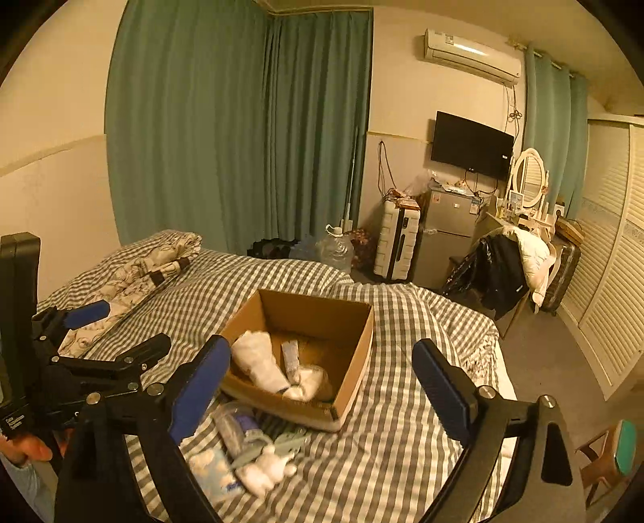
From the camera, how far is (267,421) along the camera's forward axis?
330mm

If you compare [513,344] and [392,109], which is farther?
[392,109]

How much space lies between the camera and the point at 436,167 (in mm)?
1789

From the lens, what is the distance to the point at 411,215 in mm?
1636

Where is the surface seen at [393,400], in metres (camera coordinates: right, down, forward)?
(0.110, 0.200, 0.333)

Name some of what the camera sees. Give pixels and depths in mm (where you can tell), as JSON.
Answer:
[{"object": "open cardboard box", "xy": [354, 366], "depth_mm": 303}, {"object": "clear bottle", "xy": [236, 429]}, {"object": "small fridge", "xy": [447, 233], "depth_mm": 1676}, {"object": "suitcase", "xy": [397, 241], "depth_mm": 1753}, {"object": "white tube", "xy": [290, 354], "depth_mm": 384}, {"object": "stool", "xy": [616, 447]}]

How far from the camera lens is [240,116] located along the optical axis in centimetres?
158.6

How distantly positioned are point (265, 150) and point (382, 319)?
2124mm

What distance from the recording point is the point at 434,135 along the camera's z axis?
1.643 m

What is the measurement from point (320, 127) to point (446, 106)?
3.695ft

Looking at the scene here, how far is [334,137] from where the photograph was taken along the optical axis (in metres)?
1.984

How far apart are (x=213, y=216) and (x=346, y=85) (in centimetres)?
156.3

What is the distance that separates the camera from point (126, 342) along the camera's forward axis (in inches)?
17.49

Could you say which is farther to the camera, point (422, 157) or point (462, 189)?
point (422, 157)

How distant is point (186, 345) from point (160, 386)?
0.438m

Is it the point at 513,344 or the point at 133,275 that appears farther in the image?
the point at 513,344

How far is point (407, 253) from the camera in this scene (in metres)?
1.771

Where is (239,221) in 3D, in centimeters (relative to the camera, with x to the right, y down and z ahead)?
(-68.5, -40.2, 196.1)
